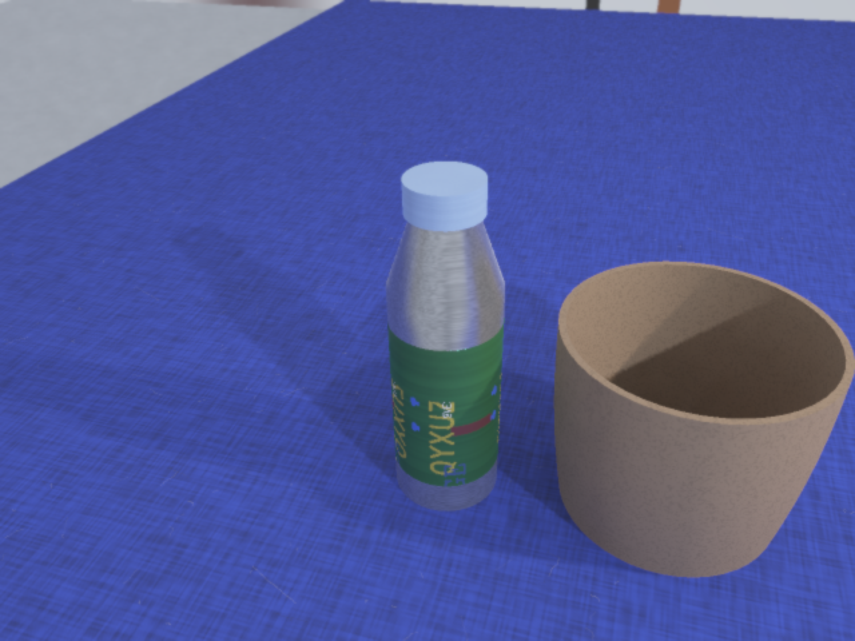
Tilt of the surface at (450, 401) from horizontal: 90°
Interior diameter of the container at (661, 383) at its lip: 9.9 cm
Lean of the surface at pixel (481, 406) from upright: 0°
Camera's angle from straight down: 56°
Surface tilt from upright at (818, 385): 2°
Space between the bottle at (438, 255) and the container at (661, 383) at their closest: 2.1 cm
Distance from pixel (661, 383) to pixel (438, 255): 15.2 cm
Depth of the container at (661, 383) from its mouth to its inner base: 8.3 cm
